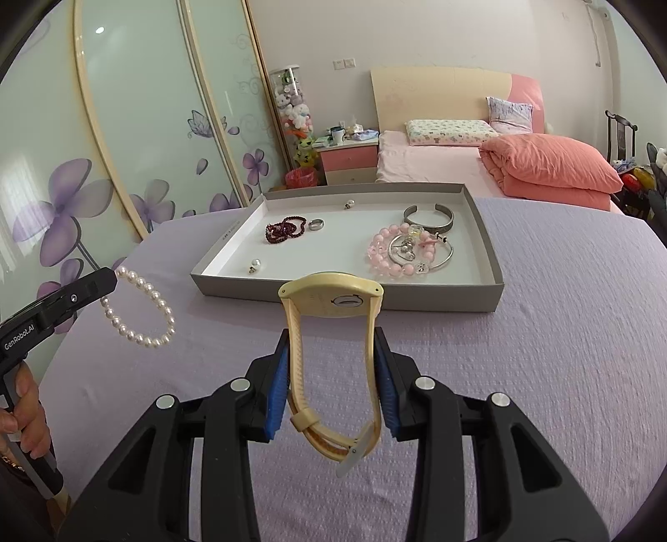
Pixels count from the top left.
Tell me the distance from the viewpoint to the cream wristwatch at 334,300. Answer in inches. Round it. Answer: around 5 inches
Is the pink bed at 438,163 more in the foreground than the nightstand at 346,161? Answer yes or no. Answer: yes
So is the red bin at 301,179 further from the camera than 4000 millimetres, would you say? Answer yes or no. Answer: no
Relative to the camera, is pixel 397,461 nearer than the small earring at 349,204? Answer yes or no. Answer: yes
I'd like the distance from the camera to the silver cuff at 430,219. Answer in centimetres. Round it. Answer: around 32 centimetres
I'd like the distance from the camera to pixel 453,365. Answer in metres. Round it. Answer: around 0.17 metres
